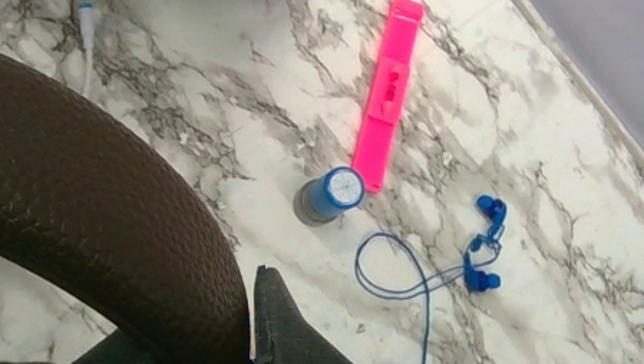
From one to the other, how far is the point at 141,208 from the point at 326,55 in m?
0.413

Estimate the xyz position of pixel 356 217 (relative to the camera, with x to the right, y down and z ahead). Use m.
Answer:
(0.024, 0.026, 0.467)

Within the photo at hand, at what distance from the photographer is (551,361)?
0.491 metres

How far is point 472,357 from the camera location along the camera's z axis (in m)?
0.471

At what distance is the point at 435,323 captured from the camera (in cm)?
46.8

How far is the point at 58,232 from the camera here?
0.079m

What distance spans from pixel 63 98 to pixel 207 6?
39.8 centimetres

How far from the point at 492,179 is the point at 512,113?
0.202ft

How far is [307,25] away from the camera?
1.608 feet

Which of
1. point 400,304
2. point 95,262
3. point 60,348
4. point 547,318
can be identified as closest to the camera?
point 95,262

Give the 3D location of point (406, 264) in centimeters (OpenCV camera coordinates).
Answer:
(6.1, 6.1, 47.1)

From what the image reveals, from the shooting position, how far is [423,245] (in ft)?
1.574

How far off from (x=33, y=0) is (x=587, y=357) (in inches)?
19.45

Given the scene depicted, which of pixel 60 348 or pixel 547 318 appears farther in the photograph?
pixel 547 318

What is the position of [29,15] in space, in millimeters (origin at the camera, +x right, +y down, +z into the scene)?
(-207, -119, 423)

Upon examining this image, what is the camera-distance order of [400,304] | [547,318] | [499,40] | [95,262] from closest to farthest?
1. [95,262]
2. [400,304]
3. [547,318]
4. [499,40]

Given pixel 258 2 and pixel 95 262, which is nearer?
pixel 95 262

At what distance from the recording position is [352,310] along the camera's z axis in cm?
45.0

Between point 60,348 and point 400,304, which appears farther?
point 400,304

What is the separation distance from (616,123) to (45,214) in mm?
567

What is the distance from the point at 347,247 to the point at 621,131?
10.82 inches

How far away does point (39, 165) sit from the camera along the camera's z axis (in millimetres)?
81

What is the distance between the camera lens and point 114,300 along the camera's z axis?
84 millimetres
